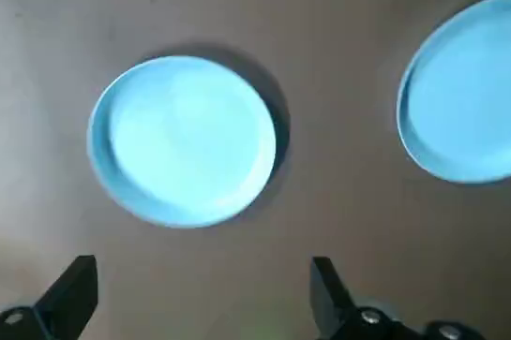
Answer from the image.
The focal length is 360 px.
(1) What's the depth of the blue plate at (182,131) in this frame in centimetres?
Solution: 37.0 cm.
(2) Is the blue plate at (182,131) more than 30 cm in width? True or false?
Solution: False.
